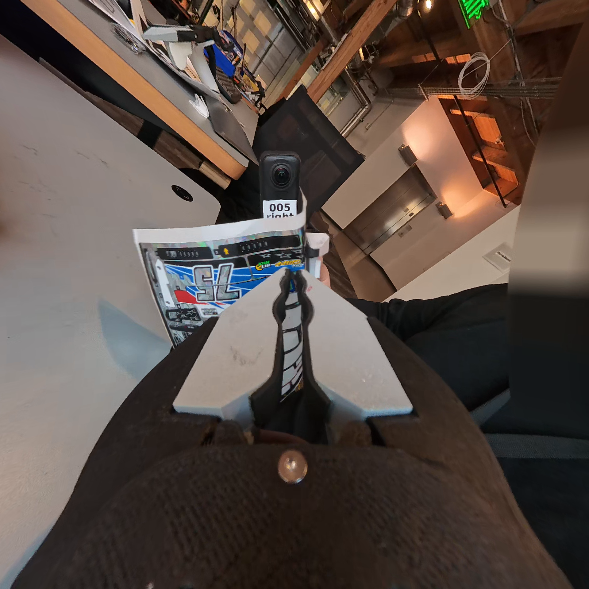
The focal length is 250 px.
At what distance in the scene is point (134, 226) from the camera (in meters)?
0.273

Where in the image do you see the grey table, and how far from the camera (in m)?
[63, 223], 0.214 m

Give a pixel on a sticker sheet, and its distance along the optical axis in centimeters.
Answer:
[204,274], 15.0 centimeters

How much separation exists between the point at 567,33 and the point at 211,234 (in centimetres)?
482.1

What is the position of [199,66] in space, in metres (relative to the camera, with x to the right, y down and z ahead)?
(-0.217, -0.519, 0.563)

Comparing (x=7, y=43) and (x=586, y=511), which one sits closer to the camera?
(x=586, y=511)

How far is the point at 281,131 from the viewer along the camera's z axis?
3.766 ft

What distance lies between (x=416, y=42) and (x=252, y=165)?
582.0 centimetres

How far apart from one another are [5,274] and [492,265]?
3.053m

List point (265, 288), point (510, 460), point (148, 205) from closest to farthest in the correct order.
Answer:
point (265, 288) < point (510, 460) < point (148, 205)

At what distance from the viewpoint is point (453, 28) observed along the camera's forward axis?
146.32 inches

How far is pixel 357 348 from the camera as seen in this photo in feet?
0.270

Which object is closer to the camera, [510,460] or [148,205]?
[510,460]

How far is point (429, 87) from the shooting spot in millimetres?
4263

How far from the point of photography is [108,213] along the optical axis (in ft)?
0.848

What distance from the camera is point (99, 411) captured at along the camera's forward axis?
5.96 inches

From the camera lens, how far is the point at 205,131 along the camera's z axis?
420 millimetres

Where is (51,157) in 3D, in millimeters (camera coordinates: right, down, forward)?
(-247, -140, 252)

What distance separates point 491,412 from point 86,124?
1.895ft
